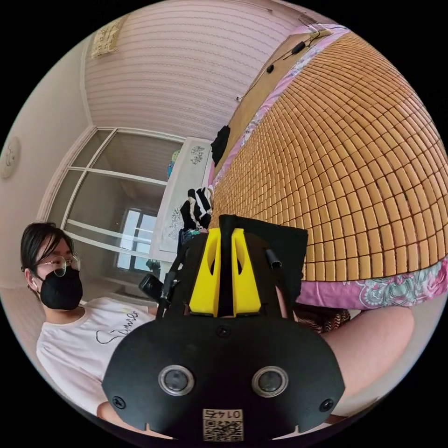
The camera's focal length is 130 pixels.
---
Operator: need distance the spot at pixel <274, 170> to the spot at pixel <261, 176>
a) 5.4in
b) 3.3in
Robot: b
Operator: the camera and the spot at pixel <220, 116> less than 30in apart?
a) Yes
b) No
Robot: b
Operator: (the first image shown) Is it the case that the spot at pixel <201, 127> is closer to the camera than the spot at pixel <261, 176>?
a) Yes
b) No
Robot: b
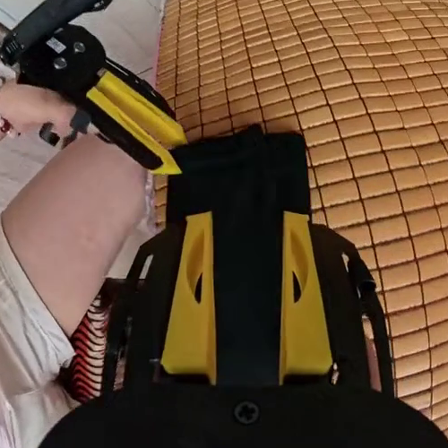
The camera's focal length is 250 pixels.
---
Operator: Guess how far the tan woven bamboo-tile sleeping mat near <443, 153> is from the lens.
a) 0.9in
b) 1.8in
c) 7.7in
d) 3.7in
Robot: c
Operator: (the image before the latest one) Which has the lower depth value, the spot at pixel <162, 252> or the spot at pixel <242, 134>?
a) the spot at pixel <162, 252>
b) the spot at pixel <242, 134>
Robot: b
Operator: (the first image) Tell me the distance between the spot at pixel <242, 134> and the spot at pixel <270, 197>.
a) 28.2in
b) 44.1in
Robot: a
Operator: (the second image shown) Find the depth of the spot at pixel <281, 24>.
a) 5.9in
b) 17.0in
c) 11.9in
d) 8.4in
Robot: c
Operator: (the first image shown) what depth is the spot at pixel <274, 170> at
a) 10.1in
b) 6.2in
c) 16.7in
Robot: c
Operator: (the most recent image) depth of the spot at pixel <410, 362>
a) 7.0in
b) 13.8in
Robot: a
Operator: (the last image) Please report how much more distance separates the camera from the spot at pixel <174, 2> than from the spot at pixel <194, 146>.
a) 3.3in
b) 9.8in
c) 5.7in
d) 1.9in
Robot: c
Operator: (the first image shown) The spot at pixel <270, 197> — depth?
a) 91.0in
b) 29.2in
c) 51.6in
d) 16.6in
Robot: d
